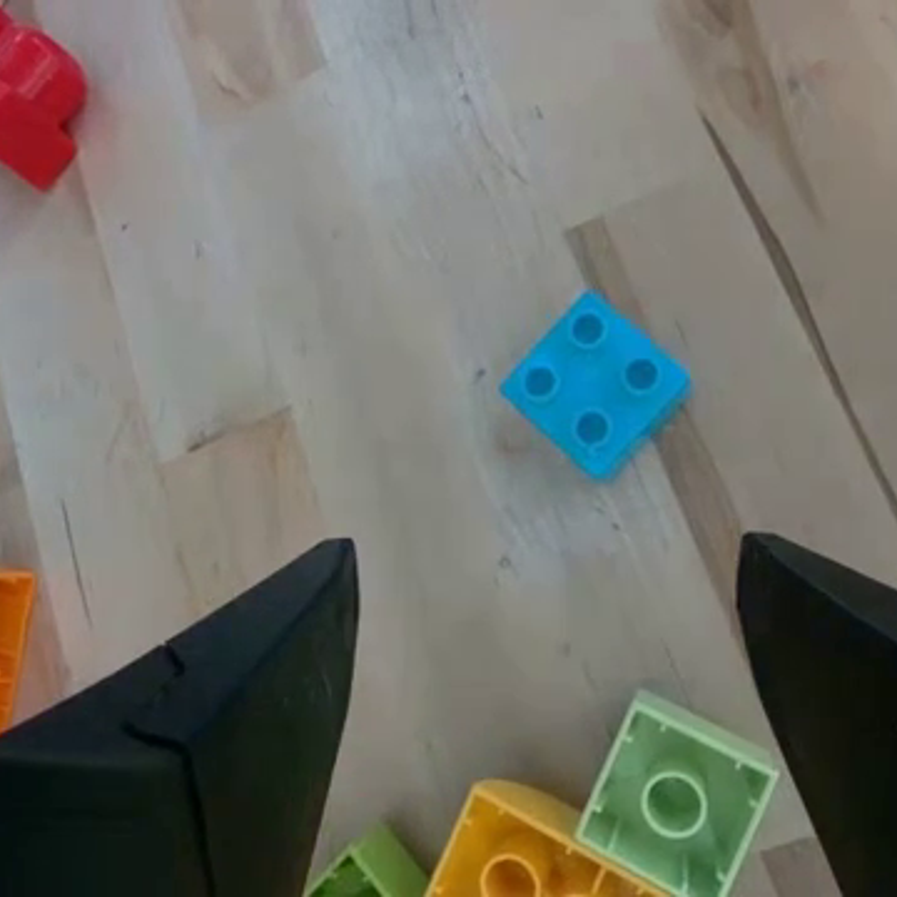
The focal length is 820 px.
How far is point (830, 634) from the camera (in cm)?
8.2
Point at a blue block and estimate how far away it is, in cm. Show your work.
Location: (599, 387)
Opposite edges: (544, 339), (650, 434)
Span in the image = √((650 - 544)² + (434 - 339)²) = 142 px
Actual span ≈ 3.2 cm
Distance = focal length · actual span / span in the image = 820 · 3.2 / 142 = 18.5 cm
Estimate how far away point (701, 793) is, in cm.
16.6
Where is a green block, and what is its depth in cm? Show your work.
Location: (676, 808)
Opposite edges: (607, 766), (752, 838)
Span in the image = √((752 - 607)² + (838 - 766)²) = 162 px
Actual span ≈ 3.1 cm
Distance = focal length · actual span / span in the image = 820 · 3.1 / 162 = 15.7 cm
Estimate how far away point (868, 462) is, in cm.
18.7
